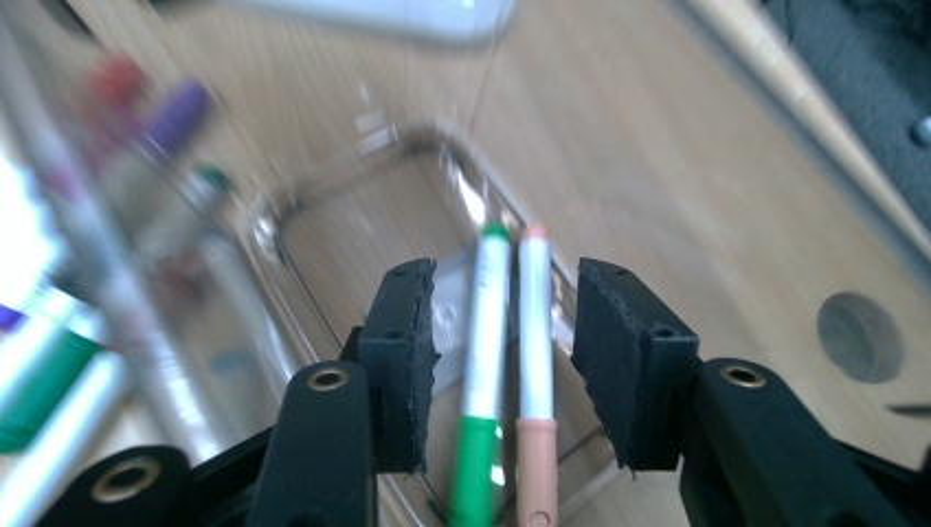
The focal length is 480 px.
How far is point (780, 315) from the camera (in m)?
0.26
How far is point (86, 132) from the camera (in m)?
0.23
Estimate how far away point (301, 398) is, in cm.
6.4
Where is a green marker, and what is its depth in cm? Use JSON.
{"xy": [473, 486], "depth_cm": 18.9}
